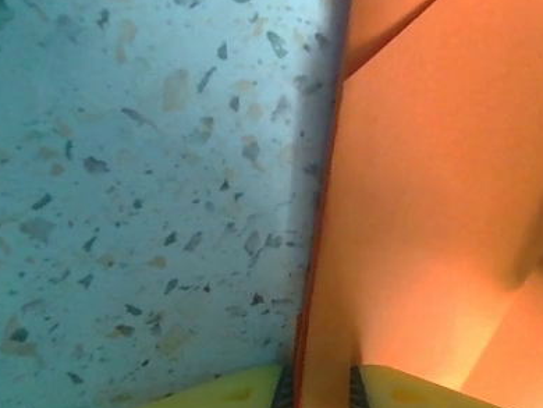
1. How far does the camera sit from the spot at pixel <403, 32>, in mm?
Roughly 73 mm.
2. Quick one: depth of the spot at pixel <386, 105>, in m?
0.076 m from the camera.
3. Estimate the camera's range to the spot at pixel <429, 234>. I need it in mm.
It's about 86 mm away.
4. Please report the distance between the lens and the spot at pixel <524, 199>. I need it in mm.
It's about 91 mm away.
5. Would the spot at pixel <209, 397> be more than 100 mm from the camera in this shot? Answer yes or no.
No.
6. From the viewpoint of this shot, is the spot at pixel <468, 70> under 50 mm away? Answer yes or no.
No.
